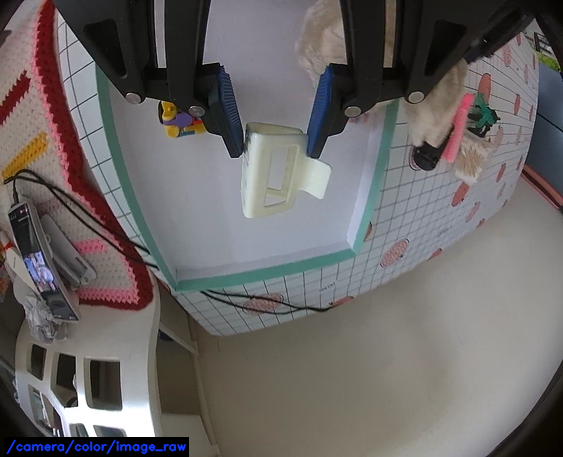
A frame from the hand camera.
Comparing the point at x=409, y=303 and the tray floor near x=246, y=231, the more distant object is the point at x=409, y=303.
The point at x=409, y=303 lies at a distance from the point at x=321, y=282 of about 0.325 metres.
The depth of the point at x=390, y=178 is 0.244 metres.
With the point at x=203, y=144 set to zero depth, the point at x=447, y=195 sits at 0.153 metres.
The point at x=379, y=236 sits 0.311 metres from the camera.
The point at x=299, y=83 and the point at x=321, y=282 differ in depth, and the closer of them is the point at x=299, y=83.
